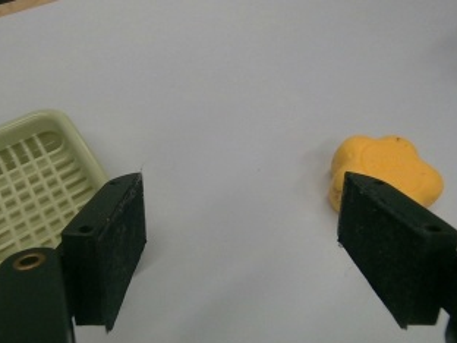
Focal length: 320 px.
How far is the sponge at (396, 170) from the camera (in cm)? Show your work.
Actual size ≈ 6.2 cm
Edges: (330, 174), (435, 169)
Apparent size = √((435 − 330)² + (174 − 169)²) = 105 px
Distance from the camera = focal length × actual size ÷ apparent size = 320 × 6.2 ÷ 105 = 18.9 cm
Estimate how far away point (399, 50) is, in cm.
31.5
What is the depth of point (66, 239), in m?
0.067
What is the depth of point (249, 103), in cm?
26.9
